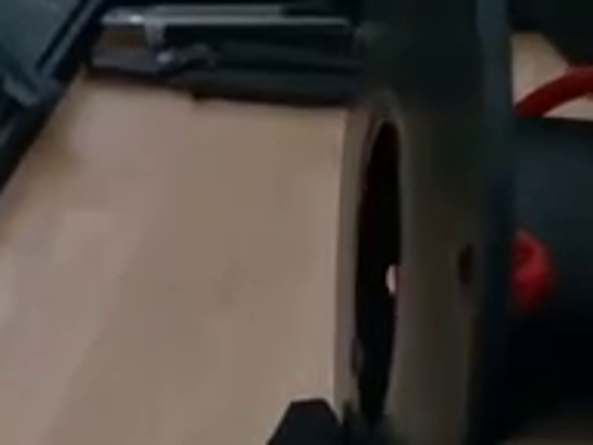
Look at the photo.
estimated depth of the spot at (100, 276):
452 millimeters
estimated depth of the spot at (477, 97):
72 millimeters
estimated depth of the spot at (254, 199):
488 millimeters
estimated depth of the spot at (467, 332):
71 millimeters
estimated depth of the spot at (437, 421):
74 millimeters
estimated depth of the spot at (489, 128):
70 millimeters
